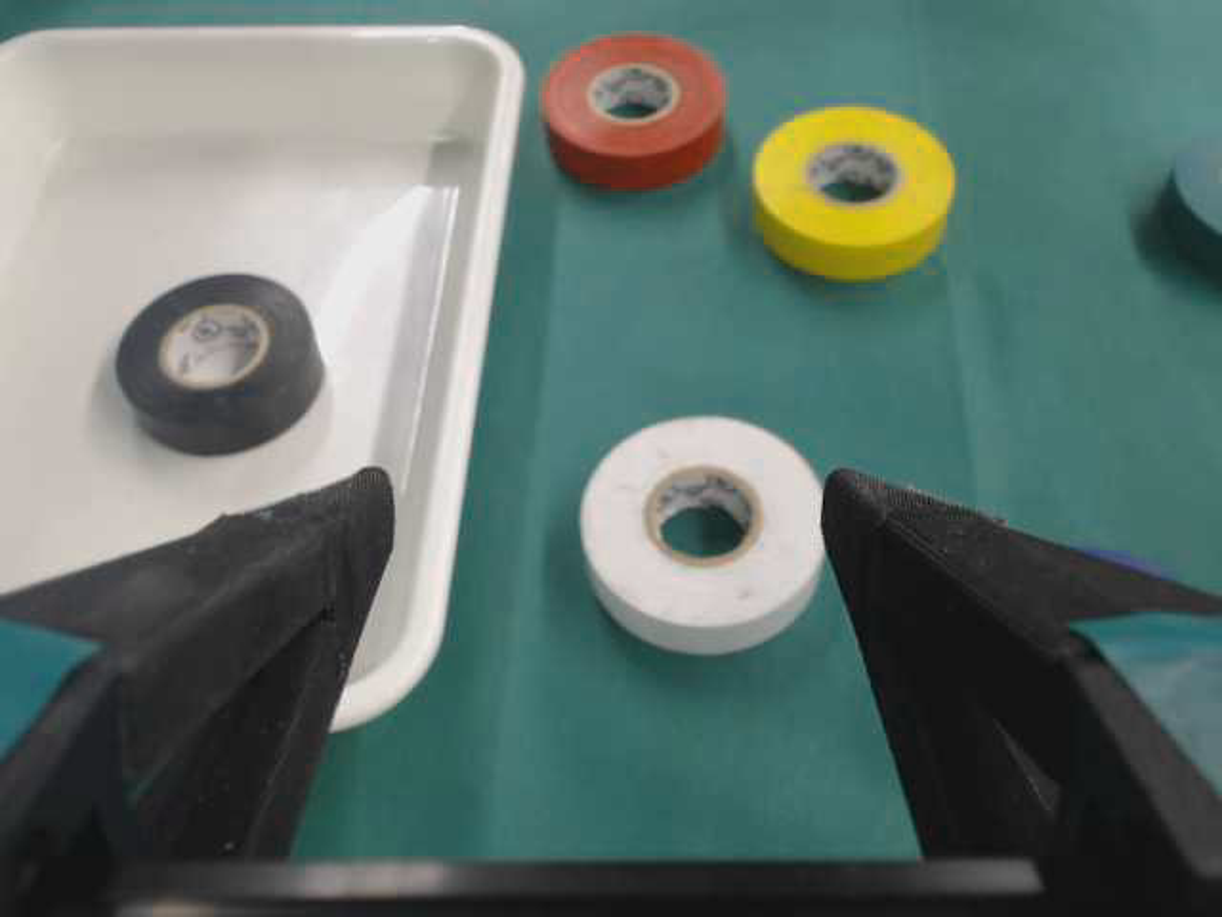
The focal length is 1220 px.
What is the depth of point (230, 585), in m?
0.113
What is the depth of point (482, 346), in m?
0.395
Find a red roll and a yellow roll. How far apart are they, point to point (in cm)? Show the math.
Red roll: pixel (634, 104), depth ~ 50.9 cm
Yellow roll: pixel (854, 182), depth ~ 47.8 cm
Offset across the image ~ 9.4 cm
Depth offset = 50.9 - 47.8 = 3.1 cm
Distance = sqrt(offset across the image**2 + depth offset**2) = sqrt(9.4**2 + 3.1**2) = 9.9 cm
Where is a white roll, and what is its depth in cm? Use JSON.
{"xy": [690, 602], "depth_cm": 35.7}
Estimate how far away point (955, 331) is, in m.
0.435
